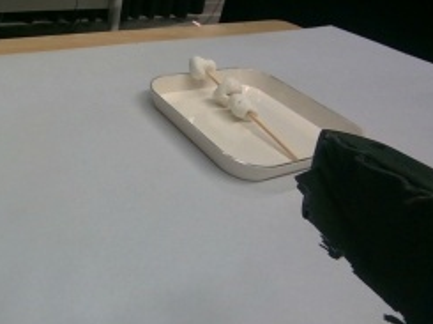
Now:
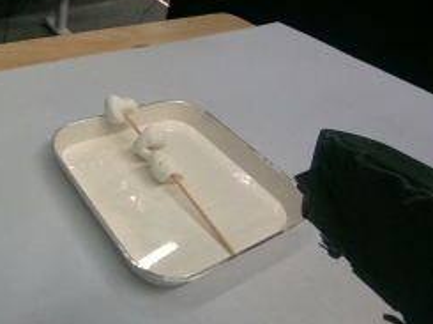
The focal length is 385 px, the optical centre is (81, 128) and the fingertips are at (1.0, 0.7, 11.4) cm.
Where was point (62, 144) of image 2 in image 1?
[159, 90]
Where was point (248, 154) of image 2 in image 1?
[313, 106]
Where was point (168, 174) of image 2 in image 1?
[245, 110]
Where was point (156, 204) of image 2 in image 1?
[237, 133]
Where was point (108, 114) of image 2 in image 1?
[192, 71]
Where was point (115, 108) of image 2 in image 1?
[199, 65]
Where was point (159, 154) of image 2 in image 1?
[238, 96]
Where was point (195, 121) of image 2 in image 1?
[264, 86]
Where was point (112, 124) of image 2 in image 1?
[194, 80]
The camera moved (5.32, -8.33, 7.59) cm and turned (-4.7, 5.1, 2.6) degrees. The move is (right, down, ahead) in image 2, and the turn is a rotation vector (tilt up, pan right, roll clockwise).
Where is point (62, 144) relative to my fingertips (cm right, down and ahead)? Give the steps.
Match in image 1: (159, 90)
Lens distortion: small
With the camera's turn undone = (159, 90) rotated by (4.7, -5.1, -2.6) degrees = (122, 56)
Disparity in y = 56 - 144 = -88 px
Pixels from centre = 56 - 128 = -72 px
Depth = (focal length · move down - pixels from centre · move ahead) / disparity = (385 · (-8.33) - (-72) · 7.59) / (-88) = (-3207.05 - (-546.48)) / (-88) = -2660.57 / (-88) = 30.2 cm
Right of the camera = (x - centre x) · depth / focal length = (62 - 81) · 30.2 / 385 = -1.5 cm
Down from the camera = (y - centre y) · depth / focal length = (144 - 128) · 30.2 / 385 = 1.3 cm
Offset = (right, down, depth) - fingertips = (-1.5, 1.3, 30.2) - (1.0, 0.7, 11.4) = (-2.5, 0.6, 18.8) cm
Between the fingers? no
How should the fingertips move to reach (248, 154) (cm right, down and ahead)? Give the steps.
Match in image 1: (313, 106)
Lens distortion: small
With the camera's turn undone = (313, 106) rotated by (4.7, -5.1, -2.6) degrees = (268, 67)
Disparity in y = 67 - 154 = -87 px
Pixels from centre = 67 - 128 = -61 px
Depth = (focal length · move down - pixels from centre · move ahead) / disparity = (385 · (-8.33) - (-61) · 7.59) / (-87) = (-3207.05 - (-462.99)) / (-87) = -2744.06 / (-87) = 31.5 cm
Right of the camera = (x - centre x) · depth / focal length = (248 - 81) · 31.5 / 385 = 13.7 cm
Down from the camera = (y - centre y) · depth / focal length = (154 - 128) · 31.5 / 385 = 2.1 cm
Offset = (right, down, depth) - fingertips = (13.7, 2.1, 31.5) - (1.0, 0.7, 11.4) = (12.7, 1.4, 20.1) cm
Between the fingers? no
